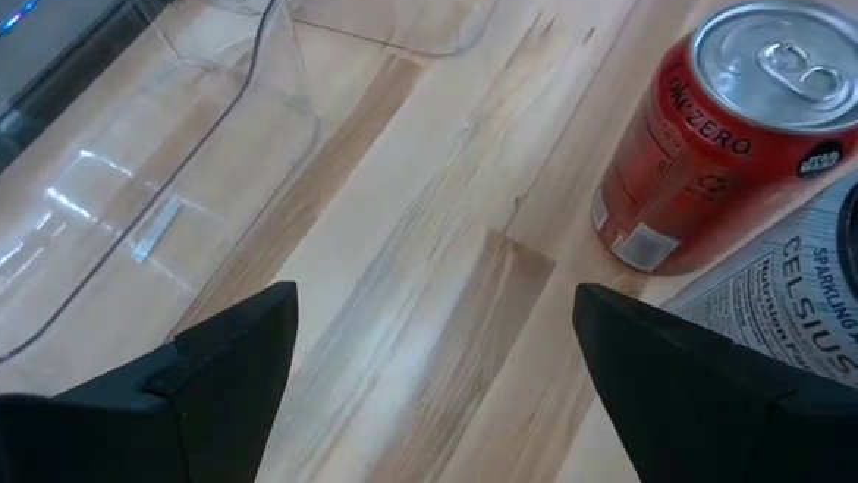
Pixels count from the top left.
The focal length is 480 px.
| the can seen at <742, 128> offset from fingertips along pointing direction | 4.9cm |
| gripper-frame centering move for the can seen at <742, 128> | 9.7cm to the right, 3.3cm up |
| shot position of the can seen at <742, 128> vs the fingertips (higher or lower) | higher |
